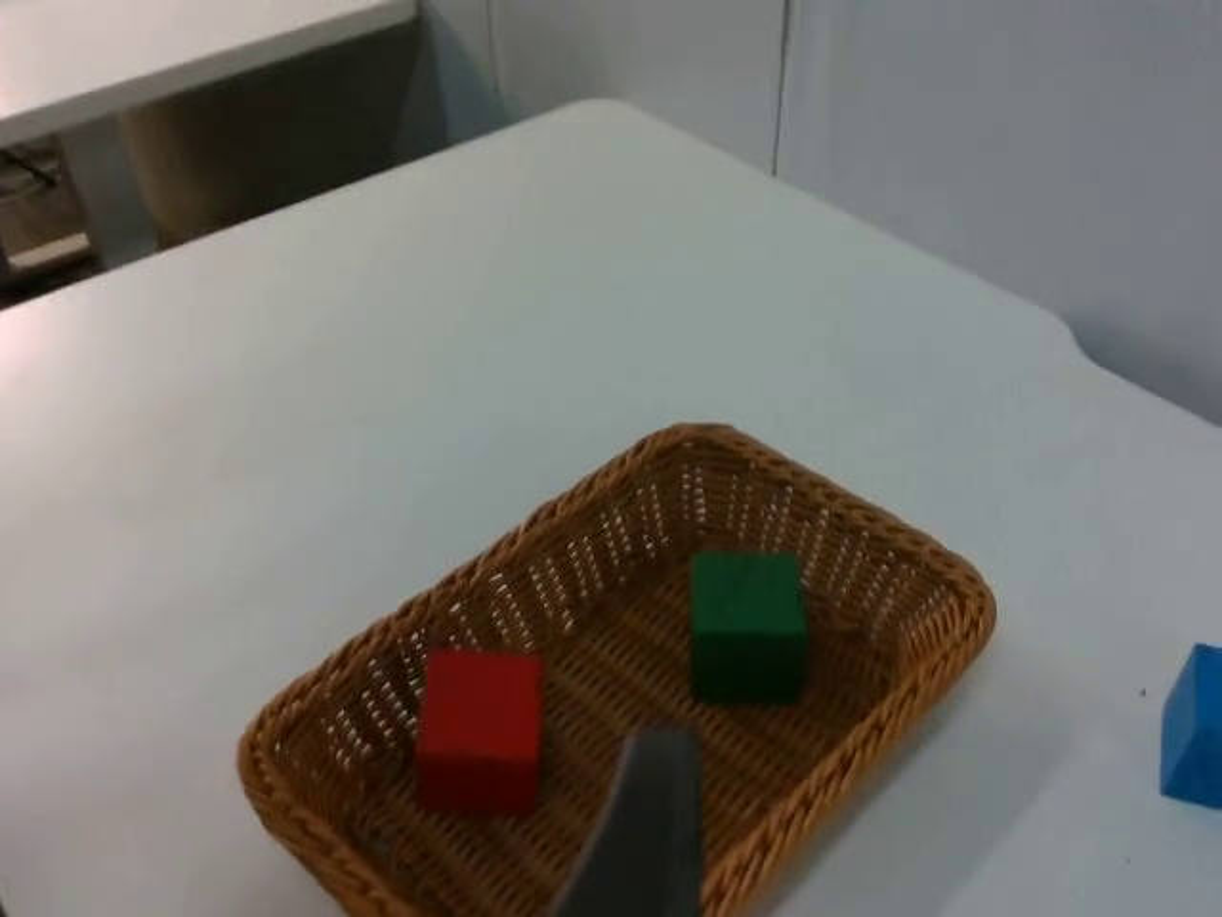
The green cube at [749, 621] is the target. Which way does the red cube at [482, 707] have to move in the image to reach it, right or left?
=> right
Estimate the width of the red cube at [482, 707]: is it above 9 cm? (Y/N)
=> N
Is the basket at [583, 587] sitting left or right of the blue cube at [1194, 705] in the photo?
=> left
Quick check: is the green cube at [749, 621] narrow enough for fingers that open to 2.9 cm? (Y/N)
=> N
